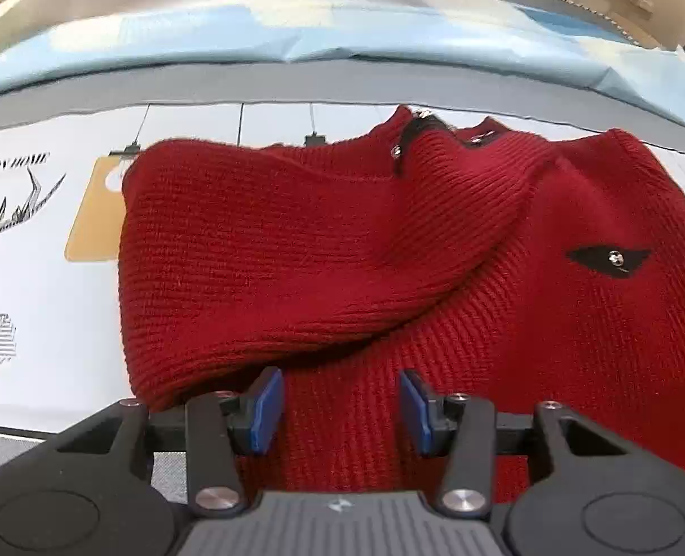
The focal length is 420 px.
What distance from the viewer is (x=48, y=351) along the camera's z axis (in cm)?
21.9

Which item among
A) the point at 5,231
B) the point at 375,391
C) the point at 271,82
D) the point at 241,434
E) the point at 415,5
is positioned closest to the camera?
the point at 241,434

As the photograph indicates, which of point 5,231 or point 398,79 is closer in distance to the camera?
point 5,231

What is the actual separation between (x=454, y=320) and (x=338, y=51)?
423mm

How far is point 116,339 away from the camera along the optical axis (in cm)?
23.3

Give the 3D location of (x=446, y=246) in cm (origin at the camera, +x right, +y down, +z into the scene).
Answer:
(5.0, -1.5, 19.7)

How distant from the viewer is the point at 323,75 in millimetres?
446

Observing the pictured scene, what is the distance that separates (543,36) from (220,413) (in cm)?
77.2

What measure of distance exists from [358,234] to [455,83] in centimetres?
36.7

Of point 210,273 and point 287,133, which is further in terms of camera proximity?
point 287,133

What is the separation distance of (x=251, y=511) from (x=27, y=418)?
226 millimetres

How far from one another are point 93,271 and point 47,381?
0.086m

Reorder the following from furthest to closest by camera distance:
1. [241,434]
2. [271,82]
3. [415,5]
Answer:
[415,5]
[271,82]
[241,434]

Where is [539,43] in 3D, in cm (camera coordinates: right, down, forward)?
(32.2, -38.3, 55.5)

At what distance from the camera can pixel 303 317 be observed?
0.172 metres

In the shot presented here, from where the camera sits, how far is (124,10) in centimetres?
46.2

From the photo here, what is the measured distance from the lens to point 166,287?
175mm

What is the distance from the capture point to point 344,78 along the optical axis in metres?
0.447

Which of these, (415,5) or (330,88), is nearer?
(330,88)

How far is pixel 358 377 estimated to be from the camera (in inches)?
6.46

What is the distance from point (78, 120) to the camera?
35.6 centimetres

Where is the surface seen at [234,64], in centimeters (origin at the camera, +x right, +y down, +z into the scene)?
(-12.9, -25.4, 44.5)

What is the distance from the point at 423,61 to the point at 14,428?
0.580 m
